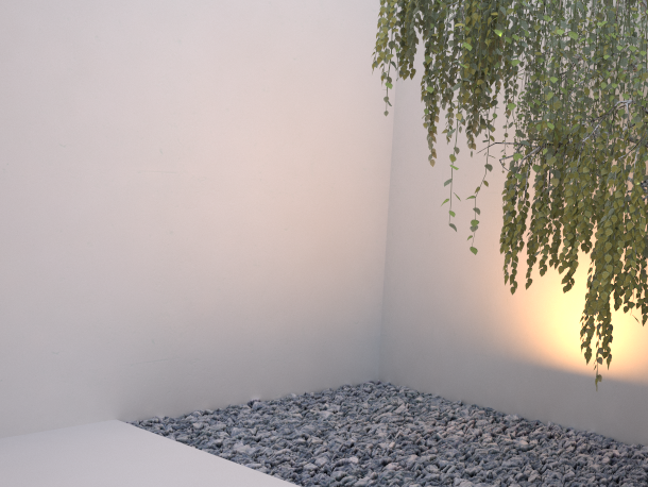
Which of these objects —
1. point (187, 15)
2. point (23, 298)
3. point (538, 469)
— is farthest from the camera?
point (187, 15)

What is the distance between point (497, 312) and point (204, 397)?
4.83ft

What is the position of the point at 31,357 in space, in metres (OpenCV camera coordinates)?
(-1.13, 0.48, 4.39)

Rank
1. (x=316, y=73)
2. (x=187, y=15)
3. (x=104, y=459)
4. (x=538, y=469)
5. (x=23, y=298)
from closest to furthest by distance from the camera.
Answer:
(x=538, y=469) → (x=104, y=459) → (x=23, y=298) → (x=187, y=15) → (x=316, y=73)

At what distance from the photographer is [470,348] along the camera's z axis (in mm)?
4909

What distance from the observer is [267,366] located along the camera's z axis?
5.06m

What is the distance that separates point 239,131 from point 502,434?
6.53 ft

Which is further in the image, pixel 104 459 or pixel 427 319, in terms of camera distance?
pixel 427 319

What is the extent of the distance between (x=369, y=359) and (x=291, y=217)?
996 millimetres

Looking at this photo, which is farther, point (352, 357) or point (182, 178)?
point (352, 357)

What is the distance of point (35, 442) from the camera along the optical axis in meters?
4.27

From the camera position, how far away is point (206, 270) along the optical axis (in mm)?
4810

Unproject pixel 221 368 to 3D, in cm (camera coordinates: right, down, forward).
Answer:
(-46, 62, 490)

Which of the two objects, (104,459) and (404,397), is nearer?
(104,459)

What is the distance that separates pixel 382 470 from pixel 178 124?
1914 millimetres

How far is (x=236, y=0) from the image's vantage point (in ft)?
15.7

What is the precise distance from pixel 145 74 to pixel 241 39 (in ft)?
1.67

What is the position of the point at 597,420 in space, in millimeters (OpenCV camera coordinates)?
(1287, 870, 4215)

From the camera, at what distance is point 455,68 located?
3.07 metres

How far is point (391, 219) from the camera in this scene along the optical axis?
5.42 metres

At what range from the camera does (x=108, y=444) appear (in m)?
4.20

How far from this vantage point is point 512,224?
9.21 feet

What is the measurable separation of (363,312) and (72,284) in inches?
61.6
